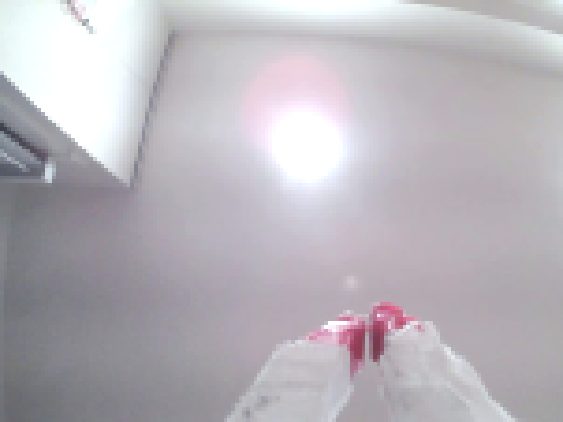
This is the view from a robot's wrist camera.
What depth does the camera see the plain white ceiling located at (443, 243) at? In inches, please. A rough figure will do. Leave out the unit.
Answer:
34
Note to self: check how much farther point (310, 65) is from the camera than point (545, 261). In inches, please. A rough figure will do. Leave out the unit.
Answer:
6
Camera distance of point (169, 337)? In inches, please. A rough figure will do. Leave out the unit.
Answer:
35
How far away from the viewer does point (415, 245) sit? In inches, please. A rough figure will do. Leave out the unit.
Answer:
34
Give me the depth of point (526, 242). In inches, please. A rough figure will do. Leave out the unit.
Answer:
33
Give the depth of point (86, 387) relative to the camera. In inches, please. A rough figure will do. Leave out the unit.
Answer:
35
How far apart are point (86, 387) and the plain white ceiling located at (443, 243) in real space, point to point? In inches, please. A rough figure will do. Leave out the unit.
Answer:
31
